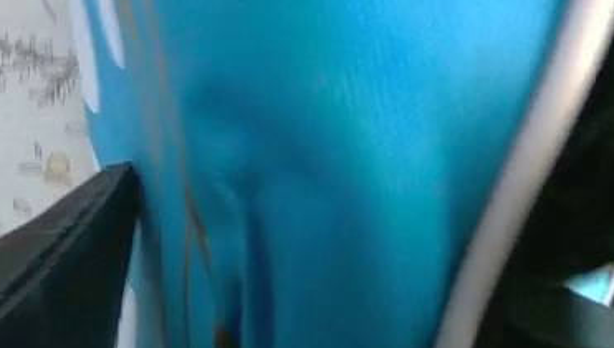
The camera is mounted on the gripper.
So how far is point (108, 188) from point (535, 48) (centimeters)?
7.7 cm
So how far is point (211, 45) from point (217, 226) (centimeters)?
2.7 cm
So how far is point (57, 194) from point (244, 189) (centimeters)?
16.6 cm
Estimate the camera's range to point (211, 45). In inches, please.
4.0 in
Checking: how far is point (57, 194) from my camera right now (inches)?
9.8 in
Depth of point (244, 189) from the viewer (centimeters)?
10.3 cm
